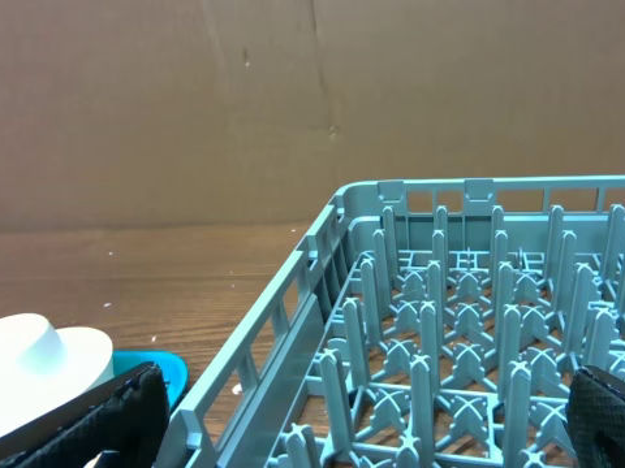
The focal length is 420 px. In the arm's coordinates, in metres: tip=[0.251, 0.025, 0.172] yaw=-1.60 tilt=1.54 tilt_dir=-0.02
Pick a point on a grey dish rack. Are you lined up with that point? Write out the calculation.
Grey dish rack: at (483, 293)
Spot straight below the gripper: below the image
Error right in the image ≈ 0.100 m
Error up in the image ≈ 0.292 m
Image right, in the arm's axes = (cos(yaw), sin(yaw)) = (cos(-1.60), sin(-1.60)) = (-0.029, -1.000)
Image up, in the arm's axes = (-sin(yaw), cos(yaw)) = (1.000, -0.029)
Move = error right × image right + error up × image up = 0.100 × (-0.029, -1.000) + 0.292 × (1.000, -0.029) = (0.289, -0.108) m
Goal = tip + move = (0.251, 0.025) + (0.289, -0.108) = (0.540, -0.083) m
Distance to move = √(0.289² + (-0.108)²) = 0.309 m
Lined up (within 0.02 m)? 0.309 ≥ 0.02, so no
